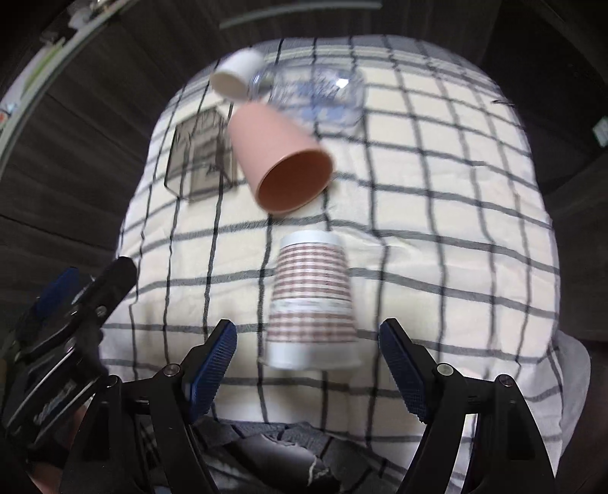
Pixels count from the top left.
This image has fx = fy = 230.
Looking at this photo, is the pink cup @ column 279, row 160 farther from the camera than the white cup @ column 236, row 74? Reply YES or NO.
NO.
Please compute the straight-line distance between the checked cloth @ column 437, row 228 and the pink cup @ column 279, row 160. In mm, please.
155 millimeters.
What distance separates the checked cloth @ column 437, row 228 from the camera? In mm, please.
197 millimeters.
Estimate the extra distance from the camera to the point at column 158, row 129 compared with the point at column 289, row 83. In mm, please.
68 millimeters.
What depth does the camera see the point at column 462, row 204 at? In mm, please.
196 millimeters.
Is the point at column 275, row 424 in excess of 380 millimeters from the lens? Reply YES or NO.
NO.
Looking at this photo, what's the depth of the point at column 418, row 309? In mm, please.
189 millimeters.
